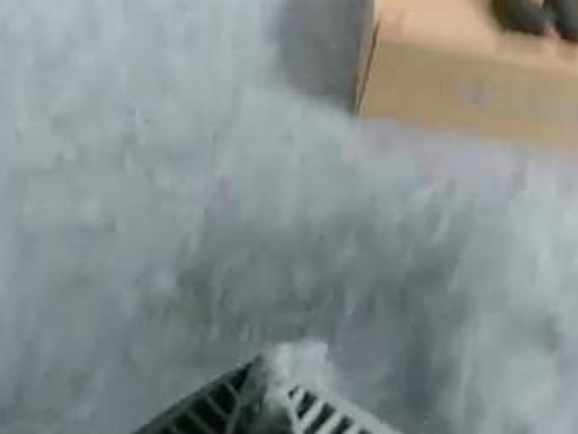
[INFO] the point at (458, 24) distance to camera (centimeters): 35.5
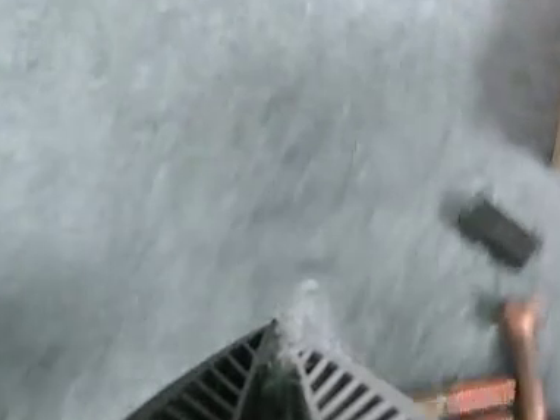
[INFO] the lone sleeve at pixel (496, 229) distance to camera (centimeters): 26.2
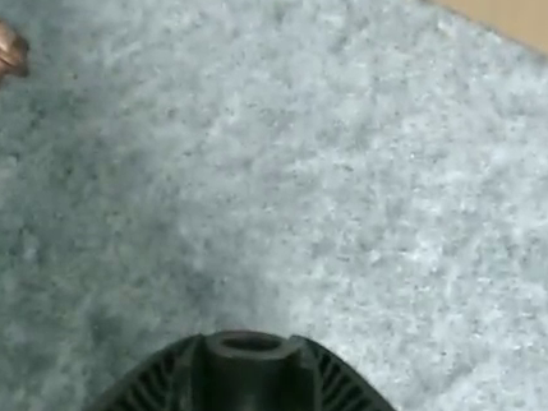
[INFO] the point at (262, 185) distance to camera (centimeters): 16.4
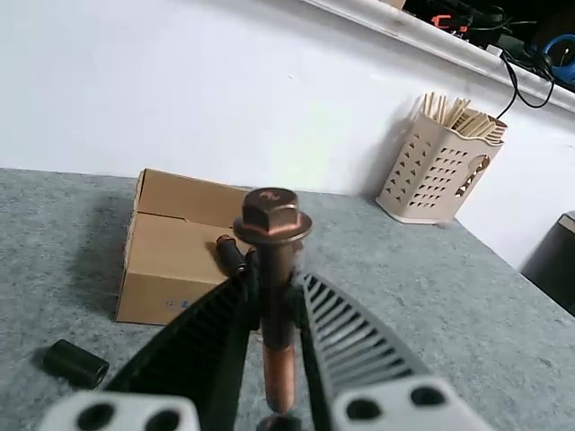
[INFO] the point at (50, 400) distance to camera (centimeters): 23.0
